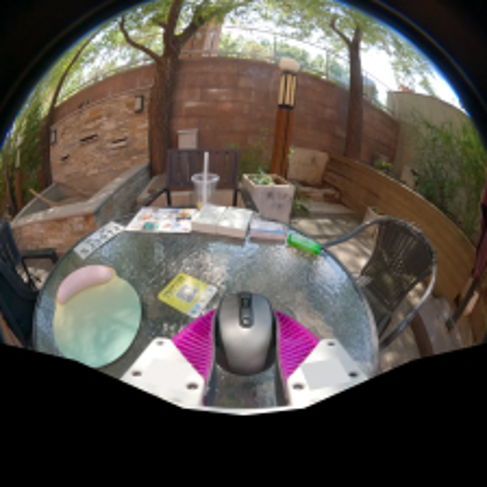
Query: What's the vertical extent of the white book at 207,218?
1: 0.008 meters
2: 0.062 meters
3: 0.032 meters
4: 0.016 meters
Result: 3
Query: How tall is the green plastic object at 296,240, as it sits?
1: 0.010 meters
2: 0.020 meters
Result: 2
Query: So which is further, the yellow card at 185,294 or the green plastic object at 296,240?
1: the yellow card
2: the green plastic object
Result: 2
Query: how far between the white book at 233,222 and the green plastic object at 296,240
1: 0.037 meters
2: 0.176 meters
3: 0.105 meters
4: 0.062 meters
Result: 2
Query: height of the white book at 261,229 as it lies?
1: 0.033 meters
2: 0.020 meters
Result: 2
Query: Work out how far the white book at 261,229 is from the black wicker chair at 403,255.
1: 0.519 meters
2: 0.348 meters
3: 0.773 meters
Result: 3
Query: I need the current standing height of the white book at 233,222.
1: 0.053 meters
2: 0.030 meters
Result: 2
